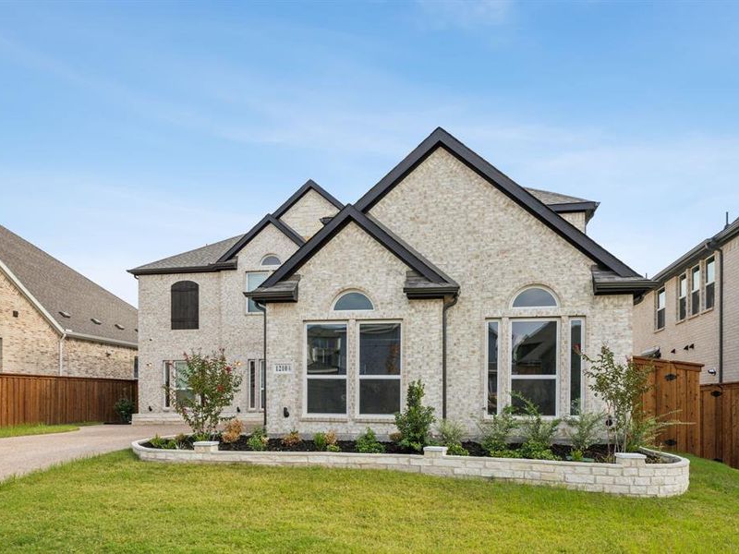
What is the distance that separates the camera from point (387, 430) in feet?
40.3

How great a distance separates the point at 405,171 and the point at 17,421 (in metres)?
16.2

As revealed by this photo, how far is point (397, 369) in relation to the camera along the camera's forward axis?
12.4 metres

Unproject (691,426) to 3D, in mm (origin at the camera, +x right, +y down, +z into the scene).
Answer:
(8010, 3712, 14470)

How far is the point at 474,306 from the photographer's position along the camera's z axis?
12775 millimetres

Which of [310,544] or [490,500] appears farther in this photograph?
[490,500]

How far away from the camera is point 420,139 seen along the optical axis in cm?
1358

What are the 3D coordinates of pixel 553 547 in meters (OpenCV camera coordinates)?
(2.11, 3.09, 6.65)

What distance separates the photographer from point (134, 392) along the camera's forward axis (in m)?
25.9

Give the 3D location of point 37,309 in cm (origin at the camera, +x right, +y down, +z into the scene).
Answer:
(-1318, 130, 2298)

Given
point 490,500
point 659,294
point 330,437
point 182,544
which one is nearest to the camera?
point 182,544

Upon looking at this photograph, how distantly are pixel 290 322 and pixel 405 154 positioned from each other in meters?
4.74

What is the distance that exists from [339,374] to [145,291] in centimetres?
1275

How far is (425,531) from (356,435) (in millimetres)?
5376

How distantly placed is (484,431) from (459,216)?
15.7ft

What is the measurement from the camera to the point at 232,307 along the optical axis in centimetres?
2160

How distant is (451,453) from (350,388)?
2.87 meters

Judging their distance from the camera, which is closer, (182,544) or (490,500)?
(182,544)

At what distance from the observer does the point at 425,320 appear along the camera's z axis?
12294mm

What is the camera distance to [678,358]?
73.9ft

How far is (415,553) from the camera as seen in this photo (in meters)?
6.31

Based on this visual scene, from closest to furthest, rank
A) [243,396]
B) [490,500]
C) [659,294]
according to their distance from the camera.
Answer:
[490,500], [243,396], [659,294]

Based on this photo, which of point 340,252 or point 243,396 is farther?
point 243,396
